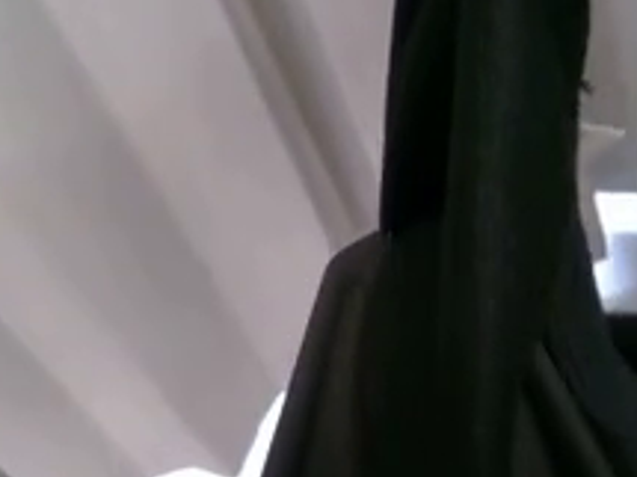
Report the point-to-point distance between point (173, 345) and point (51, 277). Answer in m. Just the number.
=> 0.23
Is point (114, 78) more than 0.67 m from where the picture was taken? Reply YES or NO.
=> YES
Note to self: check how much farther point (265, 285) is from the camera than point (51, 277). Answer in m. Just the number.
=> 0.18
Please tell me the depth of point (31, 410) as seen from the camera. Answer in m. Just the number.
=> 1.27
